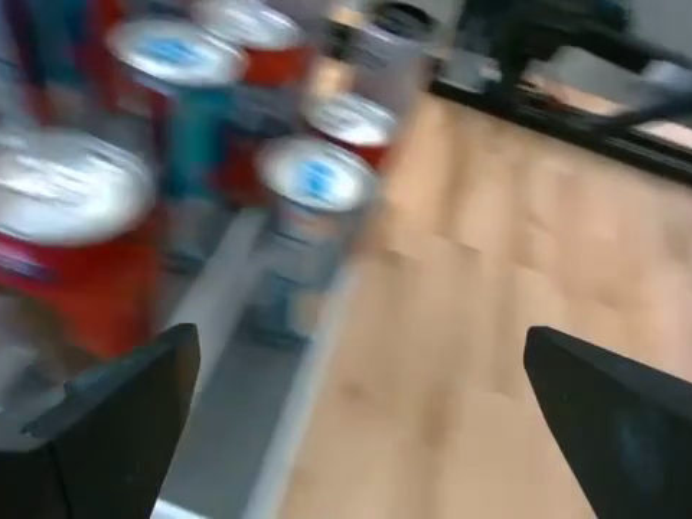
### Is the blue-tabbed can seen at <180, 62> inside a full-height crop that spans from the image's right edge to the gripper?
no

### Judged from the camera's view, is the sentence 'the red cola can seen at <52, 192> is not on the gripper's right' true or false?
true

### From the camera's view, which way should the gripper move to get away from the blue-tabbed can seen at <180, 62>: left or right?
right

